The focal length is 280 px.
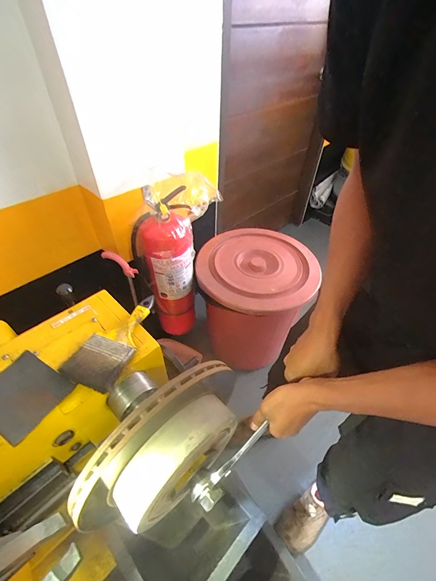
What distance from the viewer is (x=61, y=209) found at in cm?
86.2

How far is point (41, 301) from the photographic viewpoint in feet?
3.15

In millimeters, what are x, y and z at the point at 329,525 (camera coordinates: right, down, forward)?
(382, 802, 950)

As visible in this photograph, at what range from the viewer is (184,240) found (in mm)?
889

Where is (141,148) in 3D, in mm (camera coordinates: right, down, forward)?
(-260, -483, 947)

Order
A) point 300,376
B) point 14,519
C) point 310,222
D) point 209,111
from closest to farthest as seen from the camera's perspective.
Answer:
point 300,376 < point 14,519 < point 209,111 < point 310,222

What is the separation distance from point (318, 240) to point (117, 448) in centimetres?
233.1

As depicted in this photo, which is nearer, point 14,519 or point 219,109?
point 14,519

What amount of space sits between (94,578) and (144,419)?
59.3 centimetres

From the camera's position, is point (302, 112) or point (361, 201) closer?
point (361, 201)

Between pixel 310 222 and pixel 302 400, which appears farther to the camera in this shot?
pixel 310 222

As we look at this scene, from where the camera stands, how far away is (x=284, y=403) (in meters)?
0.41

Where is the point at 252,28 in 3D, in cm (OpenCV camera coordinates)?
(14.0, -106.2, 112.6)

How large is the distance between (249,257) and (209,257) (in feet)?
0.54

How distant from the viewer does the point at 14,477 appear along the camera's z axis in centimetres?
49.1

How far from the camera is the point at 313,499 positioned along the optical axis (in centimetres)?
93.0

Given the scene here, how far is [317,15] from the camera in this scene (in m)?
1.39

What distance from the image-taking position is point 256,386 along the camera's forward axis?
126.8 cm

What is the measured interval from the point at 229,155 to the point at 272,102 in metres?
0.42

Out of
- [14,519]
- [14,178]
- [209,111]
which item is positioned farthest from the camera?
[209,111]

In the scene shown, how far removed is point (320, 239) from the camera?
237.1 centimetres

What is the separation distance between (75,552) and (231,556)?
0.40 meters

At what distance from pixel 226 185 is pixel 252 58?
20.75 inches
